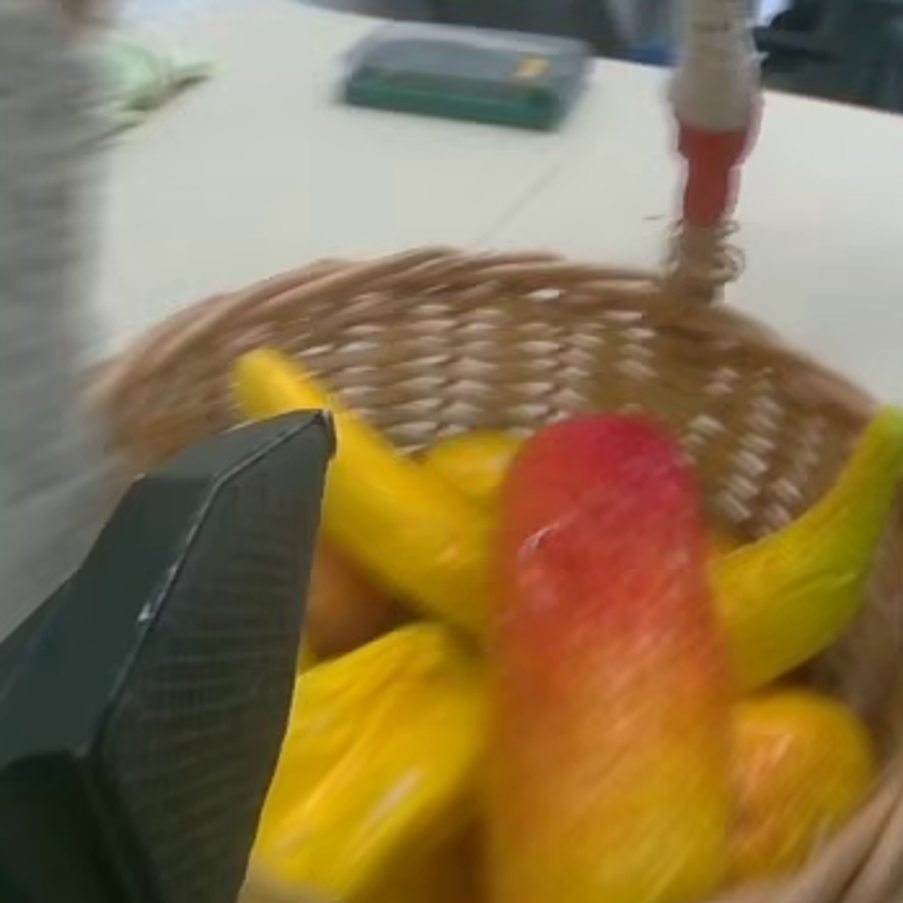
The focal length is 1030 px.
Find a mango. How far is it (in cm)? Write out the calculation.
Position in the image: (606, 674)
Edge pixels: (489, 673), (727, 677)
Span in pixels = sqrt((727 - 489)^2 + (677 - 673)^2) = 238 px
Actual span ≈ 4.3 cm
Depth = focal length * actual span / span in pixels = 1030 * 4.3 / 238 = 18.6 cm
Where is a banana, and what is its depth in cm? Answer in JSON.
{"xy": [368, 505], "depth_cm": 23.0}
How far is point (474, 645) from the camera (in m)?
0.209
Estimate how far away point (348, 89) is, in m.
0.659
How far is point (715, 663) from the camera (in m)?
0.185
